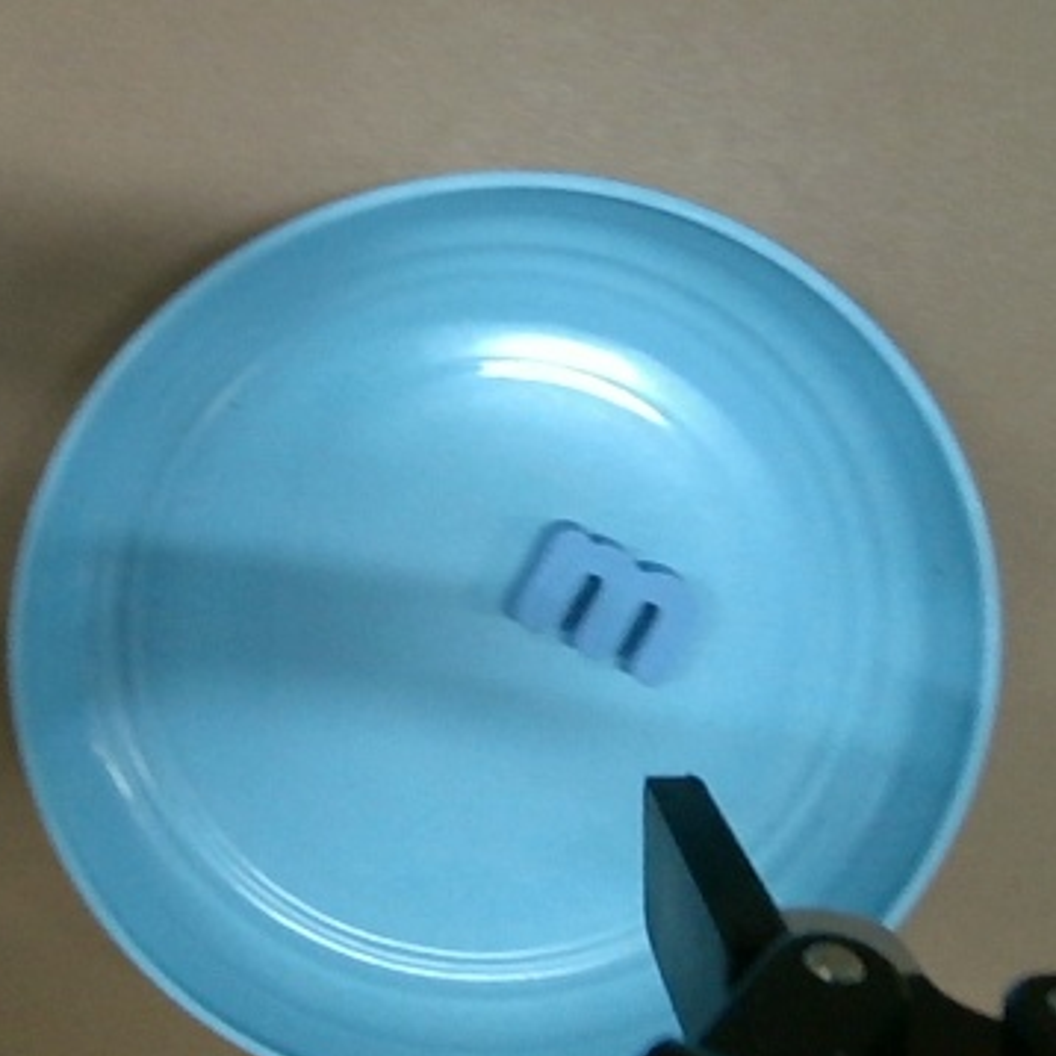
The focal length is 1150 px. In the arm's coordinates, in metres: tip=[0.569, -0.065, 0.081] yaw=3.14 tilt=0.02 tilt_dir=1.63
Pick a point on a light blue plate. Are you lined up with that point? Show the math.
Light blue plate: pixel (202, 553)
Where the gripper would land: (328, 608)
Error right in the picture ≈ -0.026 m
Error up in the picture ≈ 0.013 m
Picture right, in the arm's axes = (cos(yaw), sin(yaw)) = (cos(3.14), sin(3.14)) = (-1.000, 0.002)
Picture up, in the arm's axes = (-sin(yaw), cos(yaw)) = (-0.002, -1.000)
Move = error right · picture right + error up · picture up = -0.026 · (-1.000, 0.002) + 0.013 · (-0.002, -1.000) = (0.026, -0.013) m
New position = tip + move = (0.569, -0.065) + (0.026, -0.013) = (0.595, -0.078) m
Distance to move = √(0.026² + (-0.013)²) = 0.029 m
Lined up (within 0.02 m)? 0.029 ≥ 0.02, so no
